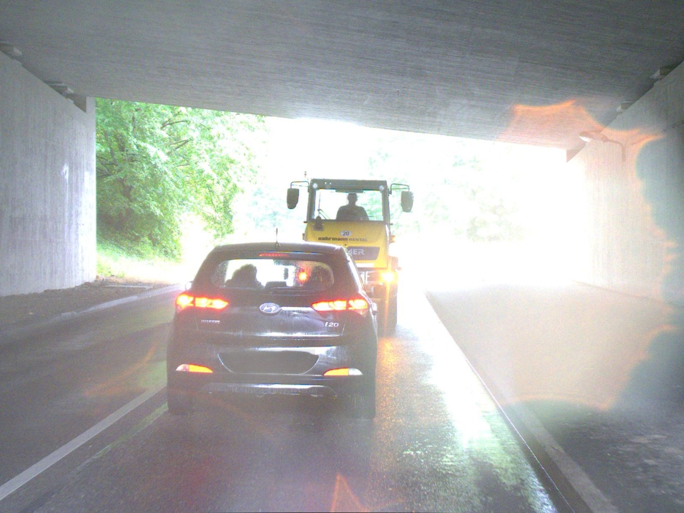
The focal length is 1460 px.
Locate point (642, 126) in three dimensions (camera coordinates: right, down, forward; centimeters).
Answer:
(735, -315, 3596)

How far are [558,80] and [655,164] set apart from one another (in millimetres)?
3009

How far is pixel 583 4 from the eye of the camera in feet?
86.6

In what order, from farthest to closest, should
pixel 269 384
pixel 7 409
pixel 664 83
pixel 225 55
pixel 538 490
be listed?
pixel 664 83 → pixel 225 55 → pixel 7 409 → pixel 269 384 → pixel 538 490

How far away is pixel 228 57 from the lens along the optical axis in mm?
32989

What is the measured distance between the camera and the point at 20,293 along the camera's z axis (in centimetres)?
3091

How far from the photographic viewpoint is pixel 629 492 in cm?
817

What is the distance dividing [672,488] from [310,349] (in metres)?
3.67

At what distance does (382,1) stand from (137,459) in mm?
18064

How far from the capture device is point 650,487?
841cm

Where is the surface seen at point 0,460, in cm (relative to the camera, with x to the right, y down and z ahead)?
(-226, 135, 969)

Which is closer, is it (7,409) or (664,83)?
(7,409)

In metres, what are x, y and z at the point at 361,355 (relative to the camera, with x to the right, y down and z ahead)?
(0.15, 0.75, 11.23)

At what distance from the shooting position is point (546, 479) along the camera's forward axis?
9281 millimetres

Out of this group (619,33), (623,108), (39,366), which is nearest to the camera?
(39,366)

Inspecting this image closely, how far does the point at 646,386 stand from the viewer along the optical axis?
1407cm

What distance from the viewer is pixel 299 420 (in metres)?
11.3

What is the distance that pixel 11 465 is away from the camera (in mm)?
9642

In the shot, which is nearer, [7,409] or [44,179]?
[7,409]

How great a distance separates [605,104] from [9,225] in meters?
16.3

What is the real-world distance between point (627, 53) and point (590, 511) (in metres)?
24.4

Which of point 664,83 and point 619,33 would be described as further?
point 664,83

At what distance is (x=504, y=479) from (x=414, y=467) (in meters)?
0.87
